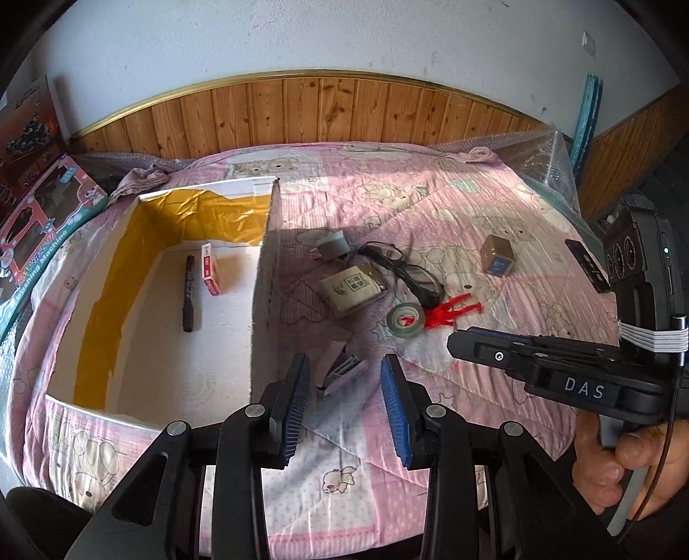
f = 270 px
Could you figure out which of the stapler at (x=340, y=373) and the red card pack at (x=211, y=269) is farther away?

the red card pack

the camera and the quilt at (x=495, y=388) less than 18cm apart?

no

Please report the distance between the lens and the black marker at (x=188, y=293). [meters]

0.323m

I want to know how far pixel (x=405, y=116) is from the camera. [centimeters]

62.4cm

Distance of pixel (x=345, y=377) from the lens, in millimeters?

266mm

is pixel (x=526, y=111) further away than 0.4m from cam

yes

